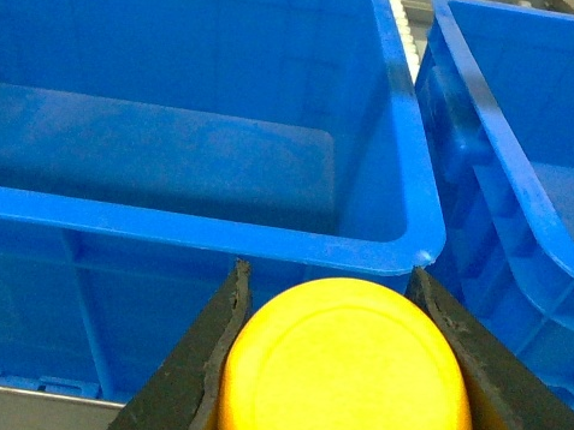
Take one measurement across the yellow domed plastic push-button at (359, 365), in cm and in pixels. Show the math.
True size ≈ 3.6 cm
Edges: (226, 365), (457, 365)
Apparent size = 457 − 226 = 231 px
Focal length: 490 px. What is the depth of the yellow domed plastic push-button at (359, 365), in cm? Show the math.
Distance from the camera = focal length × true size / apparent size = 490 × 3.6 / 231 = 7.6 cm
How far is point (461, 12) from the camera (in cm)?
42.4
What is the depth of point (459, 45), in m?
0.346
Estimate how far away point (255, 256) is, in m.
0.165
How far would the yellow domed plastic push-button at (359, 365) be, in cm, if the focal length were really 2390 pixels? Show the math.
Distance from the camera = focal length × true size / apparent size = 2390 × 3.6 / 231 = 37.2 cm
